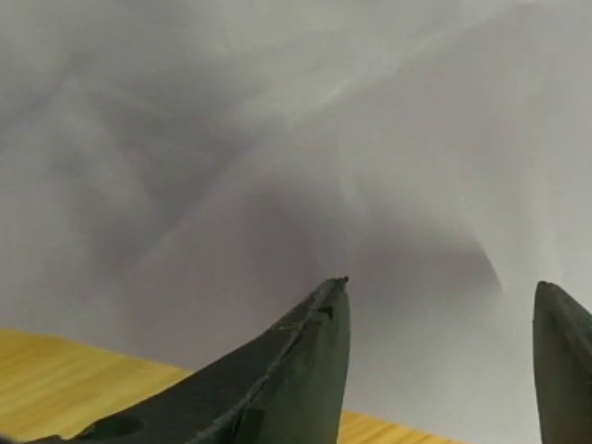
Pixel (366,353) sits 17.1cm from the camera.
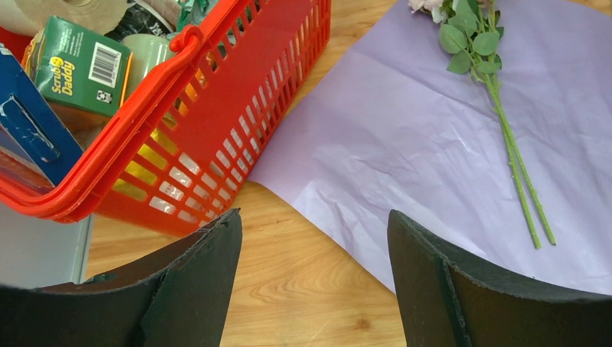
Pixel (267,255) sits 40.2cm from the camera.
